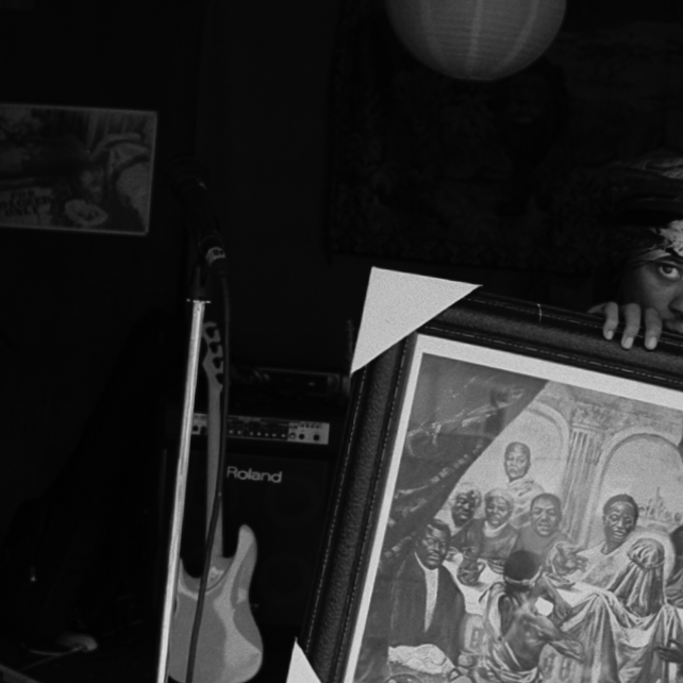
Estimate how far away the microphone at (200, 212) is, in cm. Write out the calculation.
Edge pixels: (180, 157), (218, 262)
Physical span parallel to the image plane ≈ 14.5 cm
Span in the image = sqrt((218 - 180)^2 + (262 - 157)^2) = 112 px
Focal length ≈ 1300 px
Distance from the camera = focal length * physical span / span in the image = 1300 * 14.5 / 112 = 168.3 cm
